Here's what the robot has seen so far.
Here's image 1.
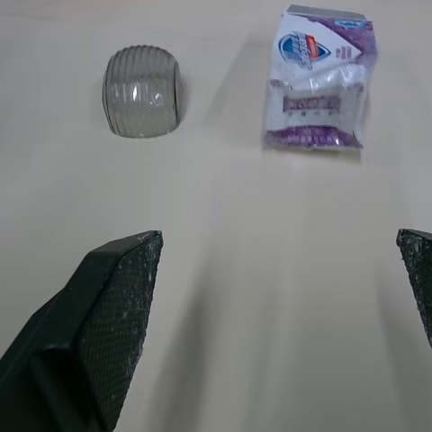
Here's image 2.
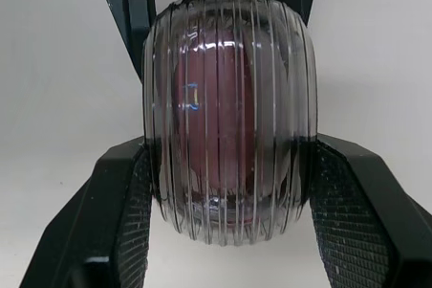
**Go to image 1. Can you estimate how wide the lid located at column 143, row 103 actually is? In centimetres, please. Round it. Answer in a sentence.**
Width-wise, the lid located at column 143, row 103 comes in at 4 centimeters.

